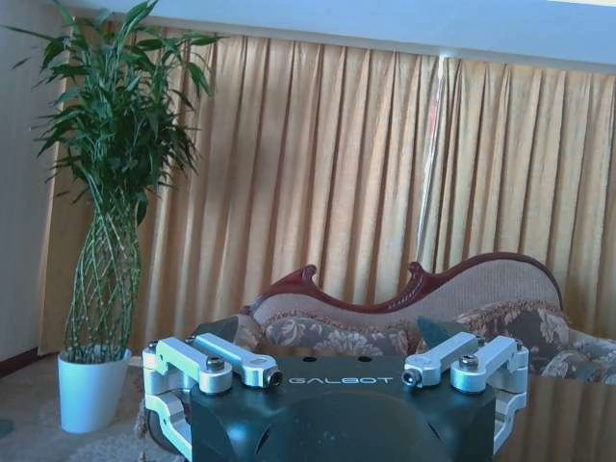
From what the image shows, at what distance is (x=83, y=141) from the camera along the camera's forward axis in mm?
1781

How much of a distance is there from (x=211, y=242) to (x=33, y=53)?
1550 millimetres

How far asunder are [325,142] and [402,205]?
669mm

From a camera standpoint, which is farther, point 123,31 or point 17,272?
point 17,272

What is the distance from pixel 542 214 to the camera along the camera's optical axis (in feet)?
8.44

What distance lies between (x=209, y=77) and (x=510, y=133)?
208.9 centimetres

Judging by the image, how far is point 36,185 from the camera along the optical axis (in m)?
2.41

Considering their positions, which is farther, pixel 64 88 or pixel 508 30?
pixel 64 88

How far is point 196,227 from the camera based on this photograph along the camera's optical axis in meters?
2.57

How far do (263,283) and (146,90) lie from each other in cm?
135.3

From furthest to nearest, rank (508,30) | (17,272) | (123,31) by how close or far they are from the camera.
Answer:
(17,272), (508,30), (123,31)

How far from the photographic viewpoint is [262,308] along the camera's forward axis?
199.4 cm

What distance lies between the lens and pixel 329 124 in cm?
256.8

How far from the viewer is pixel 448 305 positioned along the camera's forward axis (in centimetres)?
197.1

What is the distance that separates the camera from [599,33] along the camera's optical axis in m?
1.98

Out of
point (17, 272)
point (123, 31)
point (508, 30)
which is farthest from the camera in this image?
point (17, 272)

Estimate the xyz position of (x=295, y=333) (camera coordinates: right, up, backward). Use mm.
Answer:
(-62, -446, -1737)

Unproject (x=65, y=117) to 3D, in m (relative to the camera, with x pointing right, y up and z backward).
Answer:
(-1.125, 0.547, -1.737)

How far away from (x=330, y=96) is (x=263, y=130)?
51.1 centimetres

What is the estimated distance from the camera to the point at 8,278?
2276 millimetres

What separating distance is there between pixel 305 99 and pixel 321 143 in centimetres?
32.2

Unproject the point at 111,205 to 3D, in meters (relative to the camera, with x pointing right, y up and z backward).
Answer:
(-0.984, 0.152, -1.873)
